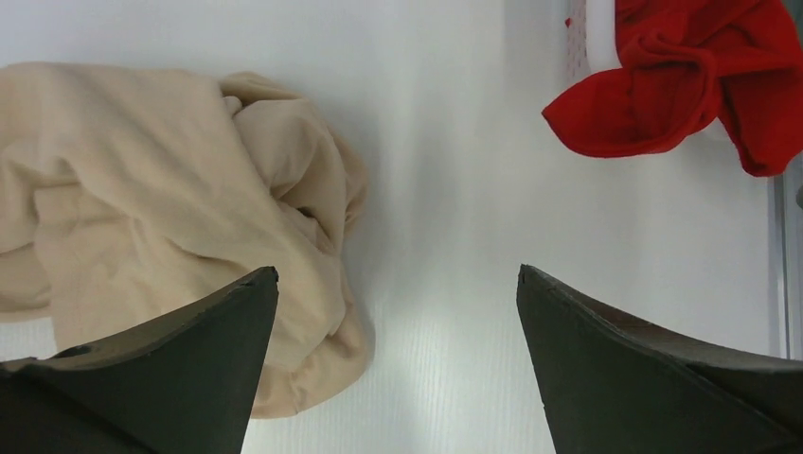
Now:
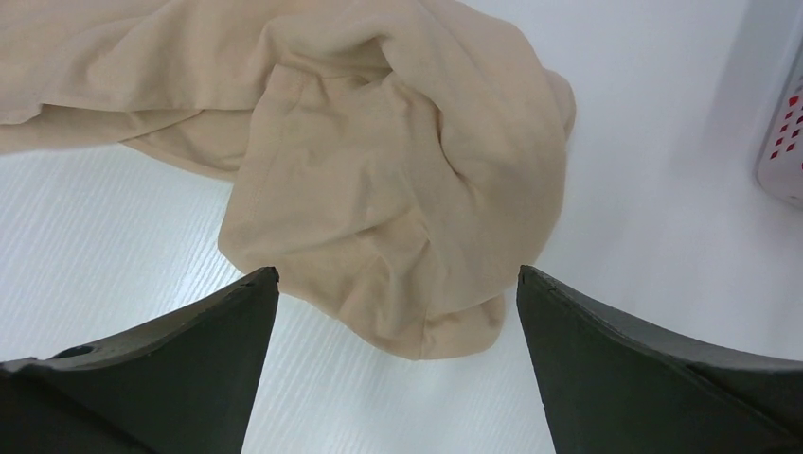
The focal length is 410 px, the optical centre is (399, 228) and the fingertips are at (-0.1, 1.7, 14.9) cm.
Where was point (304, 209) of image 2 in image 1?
[118, 323]
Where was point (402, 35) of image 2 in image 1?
[72, 154]
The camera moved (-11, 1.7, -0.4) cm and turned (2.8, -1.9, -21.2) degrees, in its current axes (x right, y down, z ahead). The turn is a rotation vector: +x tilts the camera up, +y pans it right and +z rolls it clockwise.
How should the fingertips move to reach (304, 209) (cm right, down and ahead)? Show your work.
In image 1: (118, 323)
Lens distortion: small
Corrected for the turn = (118, 323) rotated by (-2.8, 1.9, 21.2) degrees = (117, 237)
Shift in x = 117 - 304 = -187 px
Pixels from centre = 117 - 399 = -282 px
Depth = (focal length × move right - pixels from centre × move ahead) / shift = (410 × (-11) - (-282) × (-0.4)) / (-187) = (-4510 - 112.8) / (-187) = -4622.8 / (-187) = 24.7 cm
Right of the camera = (x - centre x) × depth / focal length = (304 - 399) × 24.7 / 410 = -5.7 cm
Down from the camera = (y - centre y) × depth / focal length = (209 - 228) × 24.7 / 410 = -1.1 cm
From the fingertips = (right, down, depth) - fingertips = (-5.7, -1.1, 24.7) - (-0.1, 1.7, 14.9) = (-5.6, -2.8, 9.8) cm
Would closing now pinch that exact spot? no
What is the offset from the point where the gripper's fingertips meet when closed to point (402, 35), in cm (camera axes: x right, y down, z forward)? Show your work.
In image 1: (72, 154)
Lens distortion: small
Corrected for the turn = (72, 154) rotated by (-2.8, 1.9, 21.2) degrees = (141, 69)
Shift in x = 141 - 402 = -261 px
Pixels from centre = 141 - 399 = -258 px
Depth = (focal length × move right - pixels from centre × move ahead) / shift = (410 × (-11) - (-258) × (-0.4)) / (-261) = (-4510 - 103.2) / (-261) = -4613.2 / (-261) = 17.7 cm
Right of the camera = (x - centre x) × depth / focal length = (402 - 399) × 17.7 / 410 = 0.1 cm
Down from the camera = (y - centre y) × depth / focal length = (35 - 228) × 17.7 / 410 = -8.3 cm
From the fingertips = (right, down, depth) - fingertips = (0.1, -8.3, 17.7) - (-0.1, 1.7, 14.9) = (0.2, -10.0, 2.8) cm
Would closing now pinch that exact spot? no
